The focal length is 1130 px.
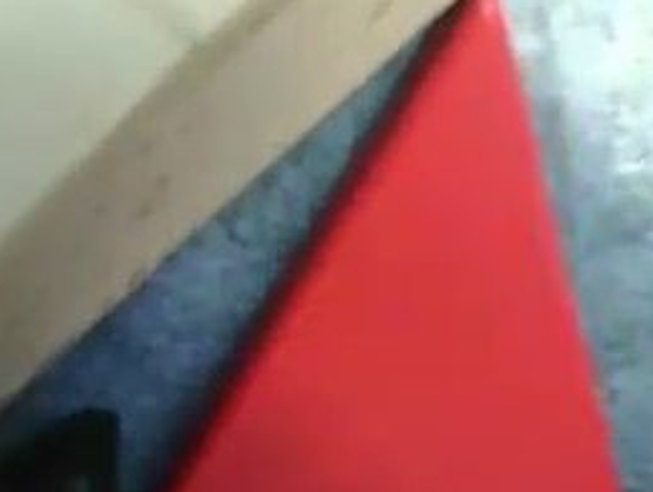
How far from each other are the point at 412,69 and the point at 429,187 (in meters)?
0.01

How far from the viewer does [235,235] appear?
106mm

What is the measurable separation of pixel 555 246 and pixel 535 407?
17mm

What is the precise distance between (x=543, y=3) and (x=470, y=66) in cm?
1.0

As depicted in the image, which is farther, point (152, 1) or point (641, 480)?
point (641, 480)

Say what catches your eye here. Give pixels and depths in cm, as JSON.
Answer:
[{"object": "red triangle", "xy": [409, 412], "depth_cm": 10.7}]

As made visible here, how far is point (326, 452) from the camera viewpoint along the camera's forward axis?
4.29 inches

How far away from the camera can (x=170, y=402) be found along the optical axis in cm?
11.4

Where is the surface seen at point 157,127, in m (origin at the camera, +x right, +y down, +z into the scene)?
(-0.013, -0.009, 0.090)

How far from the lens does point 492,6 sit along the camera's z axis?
3.55 inches

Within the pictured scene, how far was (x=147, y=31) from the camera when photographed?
9.2cm

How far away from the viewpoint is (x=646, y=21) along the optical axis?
99 mm

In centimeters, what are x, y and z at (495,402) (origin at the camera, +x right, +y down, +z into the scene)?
(1.5, 1.4, 10.8)

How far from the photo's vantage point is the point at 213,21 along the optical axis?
92mm

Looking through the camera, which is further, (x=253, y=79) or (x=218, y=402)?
(x=218, y=402)

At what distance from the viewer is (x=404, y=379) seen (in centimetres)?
10.6
